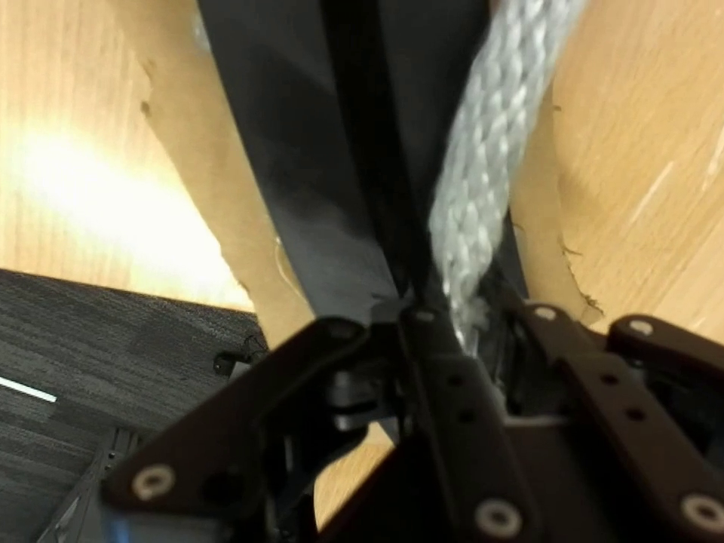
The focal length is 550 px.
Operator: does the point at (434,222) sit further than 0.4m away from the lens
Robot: No
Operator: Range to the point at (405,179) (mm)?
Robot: 143mm
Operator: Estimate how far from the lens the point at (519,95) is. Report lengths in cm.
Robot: 12.7cm
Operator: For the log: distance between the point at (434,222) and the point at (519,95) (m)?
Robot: 0.038m
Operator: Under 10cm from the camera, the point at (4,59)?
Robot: No
